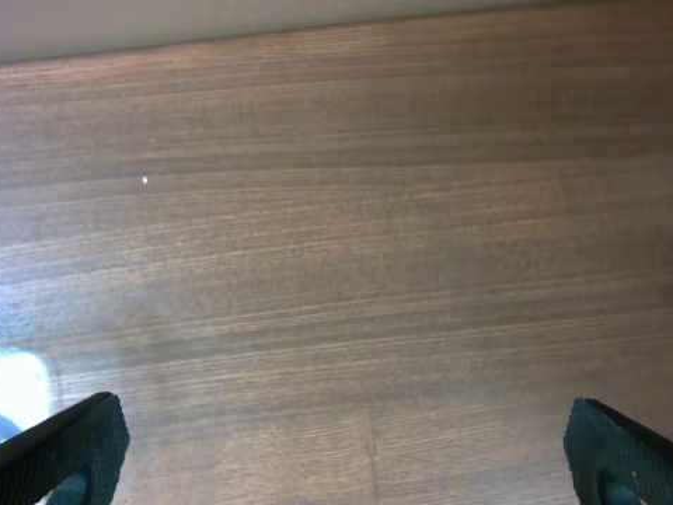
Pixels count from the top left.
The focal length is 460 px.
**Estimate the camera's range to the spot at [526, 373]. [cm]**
30.7

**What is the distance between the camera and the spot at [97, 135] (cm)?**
33.2

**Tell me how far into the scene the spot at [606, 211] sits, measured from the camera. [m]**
0.337

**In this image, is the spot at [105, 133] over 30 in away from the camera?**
no

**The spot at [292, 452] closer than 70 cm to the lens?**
yes

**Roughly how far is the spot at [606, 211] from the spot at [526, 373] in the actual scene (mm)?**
139

